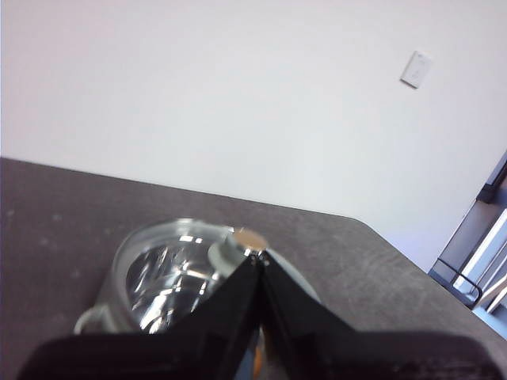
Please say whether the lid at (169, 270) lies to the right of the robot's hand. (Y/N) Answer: N
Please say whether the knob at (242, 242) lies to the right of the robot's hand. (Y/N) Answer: N
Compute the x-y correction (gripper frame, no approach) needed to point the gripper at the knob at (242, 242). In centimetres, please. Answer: left by 1.7 centimetres, then down by 10.7 centimetres
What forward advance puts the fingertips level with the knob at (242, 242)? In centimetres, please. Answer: 21.0 centimetres
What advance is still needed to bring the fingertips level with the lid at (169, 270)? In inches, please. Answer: 10.0 inches
